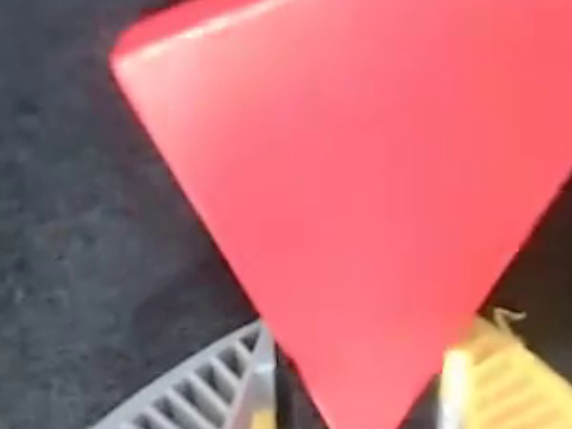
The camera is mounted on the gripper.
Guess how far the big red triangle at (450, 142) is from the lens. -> 90 millimeters.
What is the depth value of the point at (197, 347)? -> 116 millimeters.
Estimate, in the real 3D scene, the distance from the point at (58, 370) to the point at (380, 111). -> 61 millimeters.
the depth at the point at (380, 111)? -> 88 millimeters.
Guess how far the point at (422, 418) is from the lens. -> 124 millimeters.
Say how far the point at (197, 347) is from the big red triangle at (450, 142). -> 46 millimeters.
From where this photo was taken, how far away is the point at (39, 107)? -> 96 millimeters.
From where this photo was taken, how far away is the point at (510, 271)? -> 108 millimeters.
